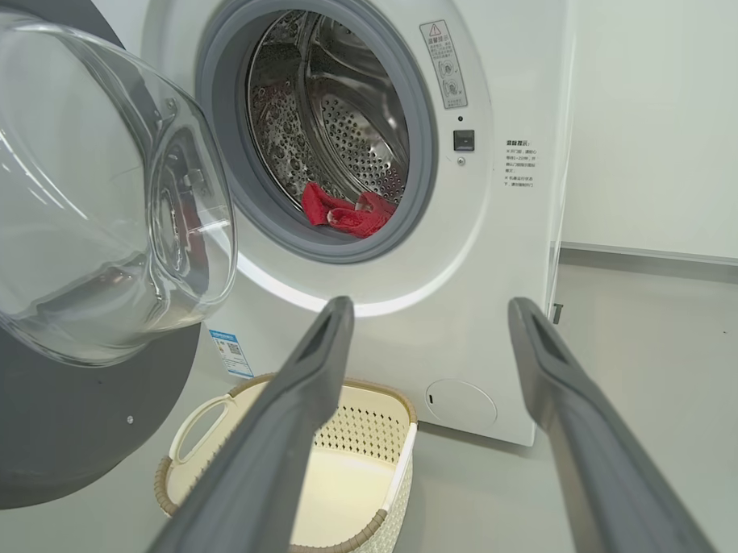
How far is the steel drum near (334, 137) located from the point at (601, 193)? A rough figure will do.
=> About 633 mm.
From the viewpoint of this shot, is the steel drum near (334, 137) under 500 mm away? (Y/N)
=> N
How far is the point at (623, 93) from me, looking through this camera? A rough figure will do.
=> It's 793 mm away.
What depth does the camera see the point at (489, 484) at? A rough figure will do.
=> Looks like 524 mm.
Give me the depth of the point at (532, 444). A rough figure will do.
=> Somewhere near 544 mm.
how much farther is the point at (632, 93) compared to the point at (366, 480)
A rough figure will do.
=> About 243 mm.
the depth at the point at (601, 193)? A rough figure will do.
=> About 900 mm.
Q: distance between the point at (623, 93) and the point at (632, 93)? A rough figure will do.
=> ~18 mm
